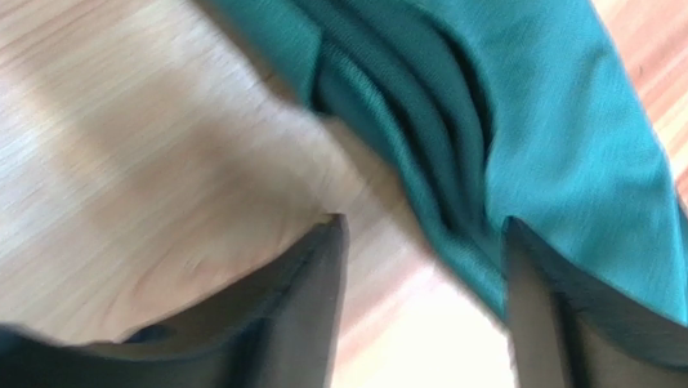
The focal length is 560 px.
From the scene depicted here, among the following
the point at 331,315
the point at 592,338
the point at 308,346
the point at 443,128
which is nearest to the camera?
the point at 592,338

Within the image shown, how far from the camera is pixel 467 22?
152 mm

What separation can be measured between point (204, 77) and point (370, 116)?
0.04m

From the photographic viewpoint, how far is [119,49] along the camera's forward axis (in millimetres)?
128

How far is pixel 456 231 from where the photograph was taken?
0.559 ft

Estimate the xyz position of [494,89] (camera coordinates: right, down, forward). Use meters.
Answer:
(0.045, -0.031, 0.160)

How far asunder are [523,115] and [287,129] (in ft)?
0.24

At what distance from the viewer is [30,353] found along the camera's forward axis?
0.131 ft

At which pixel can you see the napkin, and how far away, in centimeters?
(513, 66), 16.1 centimeters

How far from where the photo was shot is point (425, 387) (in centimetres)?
19.3

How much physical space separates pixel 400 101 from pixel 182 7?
0.189 ft

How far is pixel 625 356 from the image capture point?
0.06 m

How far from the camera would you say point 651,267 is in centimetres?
19.6

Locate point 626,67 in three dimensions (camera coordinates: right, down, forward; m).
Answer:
(0.103, -0.046, 0.189)

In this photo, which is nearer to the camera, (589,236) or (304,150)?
(304,150)

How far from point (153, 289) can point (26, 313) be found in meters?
0.03

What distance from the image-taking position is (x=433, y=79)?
0.495 feet

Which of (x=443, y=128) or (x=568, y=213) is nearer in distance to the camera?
(x=443, y=128)
